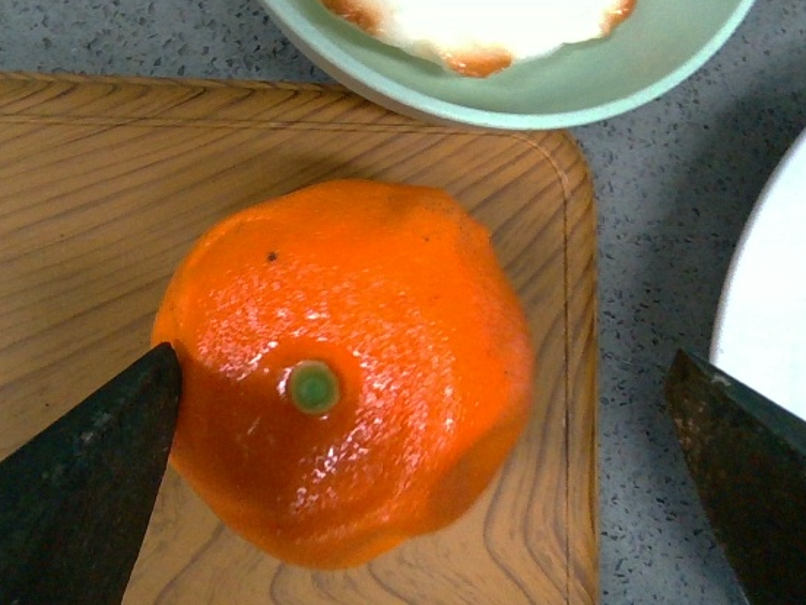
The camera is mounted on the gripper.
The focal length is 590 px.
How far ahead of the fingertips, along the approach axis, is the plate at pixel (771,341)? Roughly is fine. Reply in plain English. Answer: 5 centimetres ahead.
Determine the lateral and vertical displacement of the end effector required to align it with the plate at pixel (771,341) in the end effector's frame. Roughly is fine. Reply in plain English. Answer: It's 10 centimetres to the right and 3 centimetres down in the gripper's frame.
